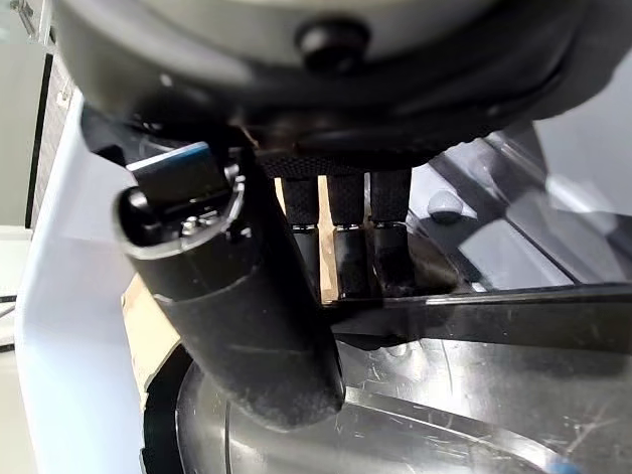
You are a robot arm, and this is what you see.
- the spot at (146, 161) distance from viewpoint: 2 inches
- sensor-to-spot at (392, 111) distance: 2 inches
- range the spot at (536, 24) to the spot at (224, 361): 3 inches
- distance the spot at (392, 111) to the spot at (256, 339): 2 inches
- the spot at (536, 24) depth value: 2 inches
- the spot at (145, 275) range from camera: 2 inches
